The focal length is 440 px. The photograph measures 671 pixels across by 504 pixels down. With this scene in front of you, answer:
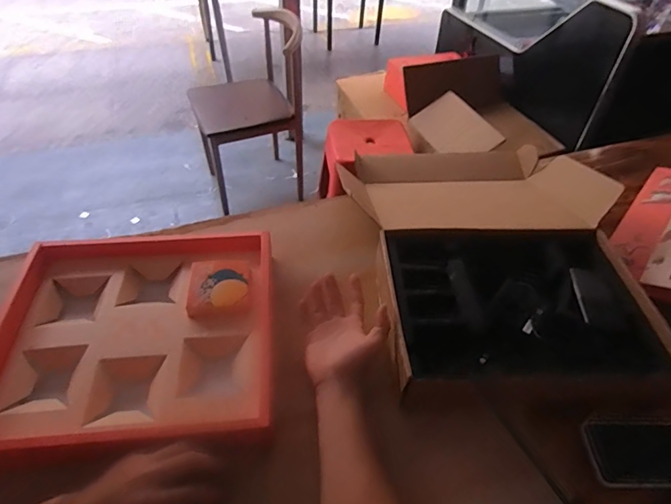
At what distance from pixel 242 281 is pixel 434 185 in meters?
0.544

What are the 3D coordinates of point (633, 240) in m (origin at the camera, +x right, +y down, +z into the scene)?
(0.522, -0.020, 0.771)

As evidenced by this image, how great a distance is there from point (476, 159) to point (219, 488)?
833 millimetres

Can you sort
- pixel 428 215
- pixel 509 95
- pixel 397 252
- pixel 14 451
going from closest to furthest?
1. pixel 14 451
2. pixel 397 252
3. pixel 428 215
4. pixel 509 95

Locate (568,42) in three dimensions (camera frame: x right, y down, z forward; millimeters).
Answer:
(975, -878, 1841)

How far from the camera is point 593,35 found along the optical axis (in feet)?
5.903

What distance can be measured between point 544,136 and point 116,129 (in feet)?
7.462

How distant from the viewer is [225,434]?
0.519 metres

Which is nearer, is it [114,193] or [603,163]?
[603,163]

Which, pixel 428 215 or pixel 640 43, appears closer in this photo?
pixel 428 215

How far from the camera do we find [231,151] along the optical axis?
2.413 metres

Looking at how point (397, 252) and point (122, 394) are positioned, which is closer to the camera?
point (122, 394)

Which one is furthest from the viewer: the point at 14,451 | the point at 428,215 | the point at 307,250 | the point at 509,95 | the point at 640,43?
the point at 509,95

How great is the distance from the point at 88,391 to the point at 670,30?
1.878m

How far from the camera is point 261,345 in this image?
583mm

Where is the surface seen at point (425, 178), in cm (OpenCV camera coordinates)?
(20.8, -17.0, 101.3)

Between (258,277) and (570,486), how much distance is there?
48.8 cm

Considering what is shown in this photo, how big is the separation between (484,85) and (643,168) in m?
1.082

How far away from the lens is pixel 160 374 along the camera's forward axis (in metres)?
0.583

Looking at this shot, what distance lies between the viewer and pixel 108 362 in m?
0.575

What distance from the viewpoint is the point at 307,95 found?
2811 mm

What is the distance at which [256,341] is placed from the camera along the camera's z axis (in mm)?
599

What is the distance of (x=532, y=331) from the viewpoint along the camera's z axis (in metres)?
0.608
